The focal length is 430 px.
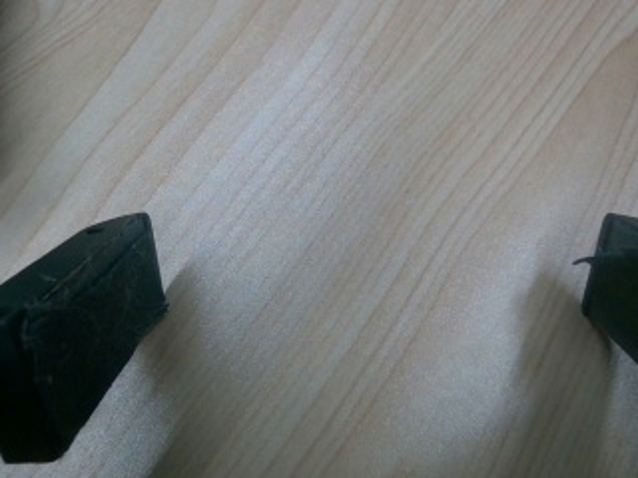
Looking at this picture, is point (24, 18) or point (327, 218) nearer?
point (327, 218)

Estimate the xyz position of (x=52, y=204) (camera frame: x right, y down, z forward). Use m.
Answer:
(-0.065, -0.009, 0.110)

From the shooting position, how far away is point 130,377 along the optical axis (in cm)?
9.3

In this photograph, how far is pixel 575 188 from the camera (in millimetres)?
104

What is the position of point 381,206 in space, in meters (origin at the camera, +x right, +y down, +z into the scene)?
(0.015, -0.008, 0.105)

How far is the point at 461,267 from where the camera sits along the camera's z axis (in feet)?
0.32

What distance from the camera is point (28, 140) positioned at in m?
0.12

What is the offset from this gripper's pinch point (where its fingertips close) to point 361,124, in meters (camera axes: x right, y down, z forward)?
(-0.005, -0.032, 0.003)

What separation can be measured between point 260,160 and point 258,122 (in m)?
0.01

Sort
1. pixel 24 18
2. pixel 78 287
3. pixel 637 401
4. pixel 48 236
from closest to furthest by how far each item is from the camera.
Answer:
pixel 78 287, pixel 637 401, pixel 48 236, pixel 24 18

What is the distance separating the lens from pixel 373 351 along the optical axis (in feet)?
0.30

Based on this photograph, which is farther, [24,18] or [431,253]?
[24,18]

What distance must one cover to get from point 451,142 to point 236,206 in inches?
2.26

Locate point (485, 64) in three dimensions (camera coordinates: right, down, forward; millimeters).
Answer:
(47, -50, 120)

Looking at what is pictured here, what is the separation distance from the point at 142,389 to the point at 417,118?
0.09m

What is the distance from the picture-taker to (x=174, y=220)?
0.349 ft

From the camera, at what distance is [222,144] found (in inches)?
4.48

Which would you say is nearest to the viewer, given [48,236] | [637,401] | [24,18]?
[637,401]

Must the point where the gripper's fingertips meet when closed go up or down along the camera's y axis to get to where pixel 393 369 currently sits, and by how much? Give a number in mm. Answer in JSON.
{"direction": "down", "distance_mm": 26}

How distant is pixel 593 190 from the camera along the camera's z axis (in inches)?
4.09

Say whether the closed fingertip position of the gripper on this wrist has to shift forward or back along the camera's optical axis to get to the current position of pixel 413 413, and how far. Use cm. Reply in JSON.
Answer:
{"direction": "back", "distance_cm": 2.4}

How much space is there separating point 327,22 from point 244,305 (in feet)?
0.29

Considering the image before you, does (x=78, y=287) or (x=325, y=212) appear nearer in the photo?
(x=78, y=287)

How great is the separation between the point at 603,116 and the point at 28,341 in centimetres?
13.4

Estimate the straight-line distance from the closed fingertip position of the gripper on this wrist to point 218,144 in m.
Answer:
0.05

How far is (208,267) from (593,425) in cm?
8.9

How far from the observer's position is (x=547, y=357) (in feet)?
0.29
